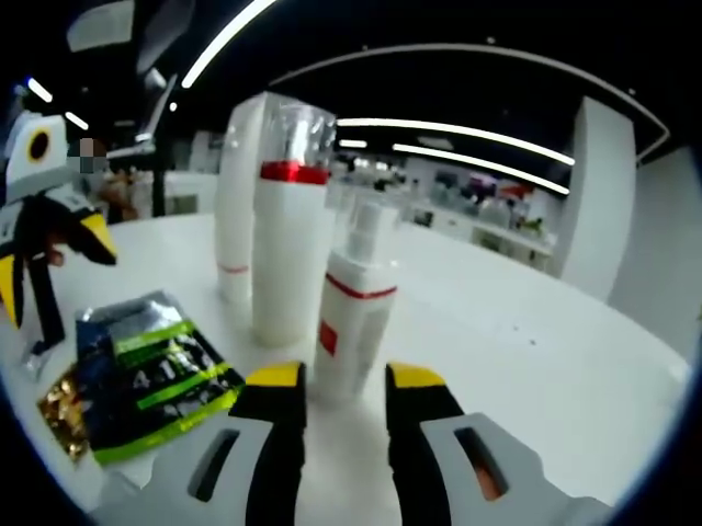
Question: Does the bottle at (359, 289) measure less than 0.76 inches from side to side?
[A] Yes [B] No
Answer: [B]

